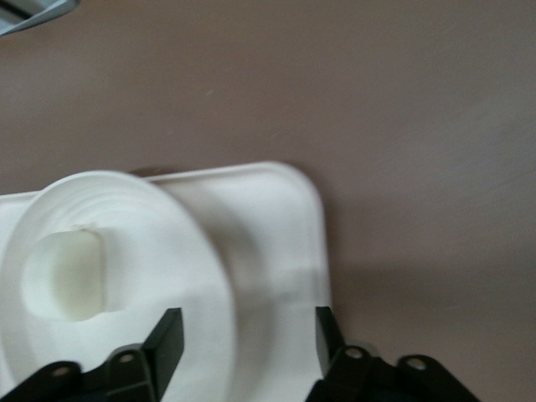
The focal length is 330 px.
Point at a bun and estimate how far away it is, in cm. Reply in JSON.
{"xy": [72, 275], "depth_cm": 20.9}
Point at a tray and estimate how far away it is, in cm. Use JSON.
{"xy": [285, 219], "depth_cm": 20.2}
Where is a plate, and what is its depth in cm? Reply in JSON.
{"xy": [141, 242], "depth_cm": 23.2}
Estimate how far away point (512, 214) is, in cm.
17.3
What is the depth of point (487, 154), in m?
0.176
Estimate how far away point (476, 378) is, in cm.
18.0
